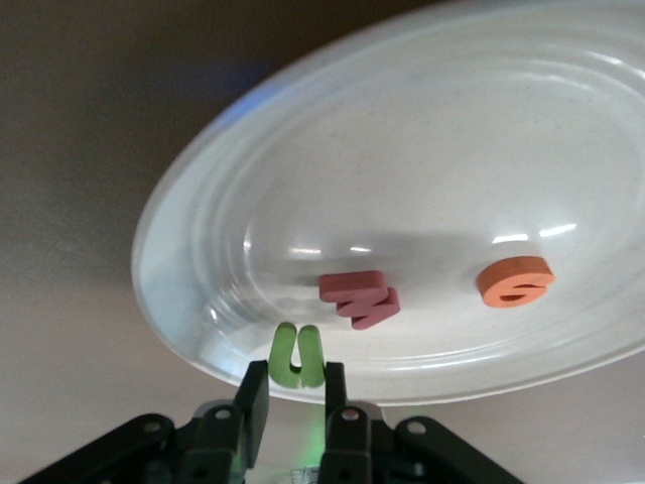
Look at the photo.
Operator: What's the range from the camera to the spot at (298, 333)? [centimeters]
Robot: 16.1 centimeters
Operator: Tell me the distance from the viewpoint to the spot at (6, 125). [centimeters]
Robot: 9.9 centimeters
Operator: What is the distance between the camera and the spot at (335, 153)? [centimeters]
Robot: 10.5 centimeters
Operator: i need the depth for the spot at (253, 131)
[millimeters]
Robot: 90 millimeters
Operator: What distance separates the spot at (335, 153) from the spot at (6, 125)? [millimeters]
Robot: 85 millimeters
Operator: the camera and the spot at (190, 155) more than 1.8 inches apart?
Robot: yes
